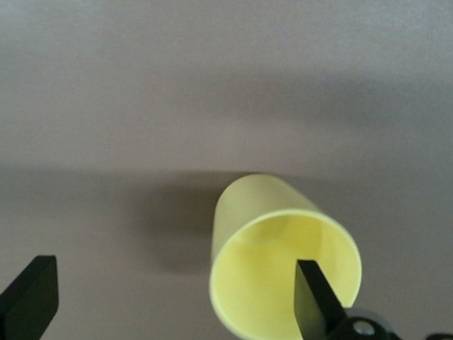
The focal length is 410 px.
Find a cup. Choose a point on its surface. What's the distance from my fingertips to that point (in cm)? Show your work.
Where the fingertips would meet: at (176, 281), depth ≈ 16.4 cm
Cup: at (259, 285), depth ≈ 24.2 cm
Ahead = object depth − fingertip depth = 24.2 − 16.4 = 7.8 cm
Right of the fingertips ≈ 4.5 cm
Down from the fingertips ≈ 3.2 cm
Distance = √(ahead² + right² + down²) = √(7.8² + 4.5² + 3.2²) = 9.6 cm
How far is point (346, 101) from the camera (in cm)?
26.3
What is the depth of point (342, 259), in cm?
21.7
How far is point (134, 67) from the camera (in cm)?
25.2
